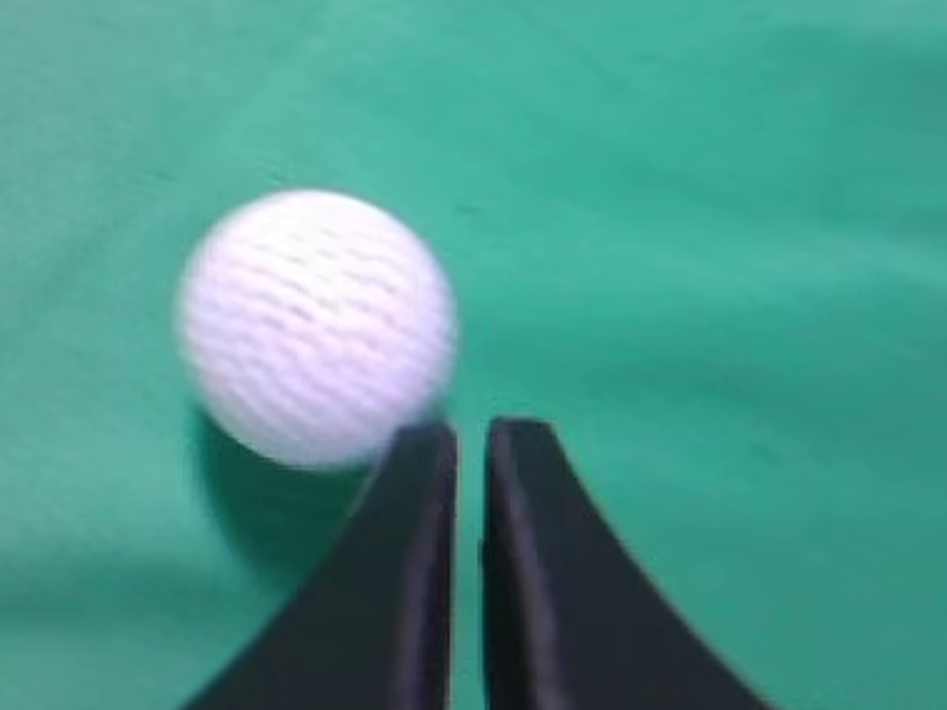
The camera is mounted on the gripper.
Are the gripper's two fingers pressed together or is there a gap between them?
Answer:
There is a narrow gap between them.
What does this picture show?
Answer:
A white, textured ball rests on a green, slightly wrinkled surface, with the two dark fingers of a gripper reaching in from the bottom edge.
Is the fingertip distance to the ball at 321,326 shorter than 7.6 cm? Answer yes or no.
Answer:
Yes
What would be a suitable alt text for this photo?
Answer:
Close-up of a pale round object on green material beside a dark two-fingered gripper.
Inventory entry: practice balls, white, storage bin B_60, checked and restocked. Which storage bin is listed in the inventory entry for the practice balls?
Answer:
The practice balls are listed in storage bin B_60.
